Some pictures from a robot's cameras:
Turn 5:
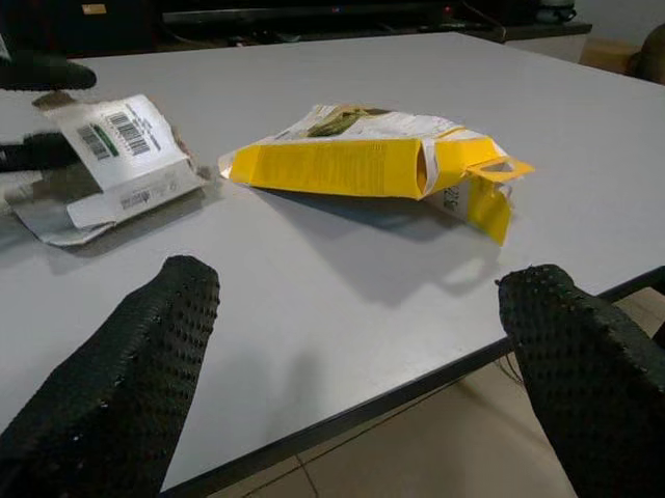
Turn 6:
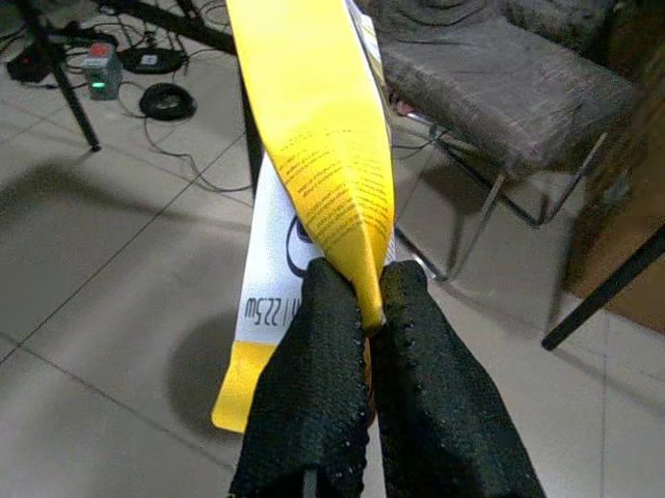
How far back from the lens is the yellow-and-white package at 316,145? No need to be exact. approx. 4 inches
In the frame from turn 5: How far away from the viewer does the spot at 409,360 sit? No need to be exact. approx. 8 inches
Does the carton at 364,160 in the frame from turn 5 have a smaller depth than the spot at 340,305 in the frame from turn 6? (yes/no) no
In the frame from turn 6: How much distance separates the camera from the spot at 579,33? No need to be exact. approx. 39 inches
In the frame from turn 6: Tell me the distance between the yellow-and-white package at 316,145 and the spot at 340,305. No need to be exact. approx. 2 inches
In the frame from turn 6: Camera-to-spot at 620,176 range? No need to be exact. approx. 38 inches
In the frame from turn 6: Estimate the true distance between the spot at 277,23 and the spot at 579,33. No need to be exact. approx. 45 inches
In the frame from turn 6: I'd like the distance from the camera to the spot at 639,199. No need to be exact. approx. 33 inches
